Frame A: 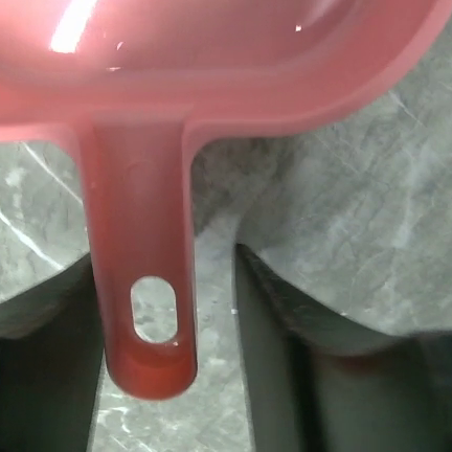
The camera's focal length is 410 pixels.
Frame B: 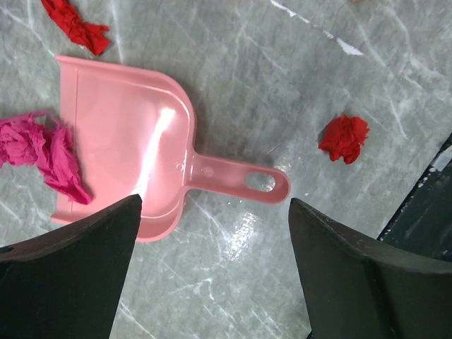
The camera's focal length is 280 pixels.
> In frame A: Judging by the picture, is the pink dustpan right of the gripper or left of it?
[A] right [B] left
B
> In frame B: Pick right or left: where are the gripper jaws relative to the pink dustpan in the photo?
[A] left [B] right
B
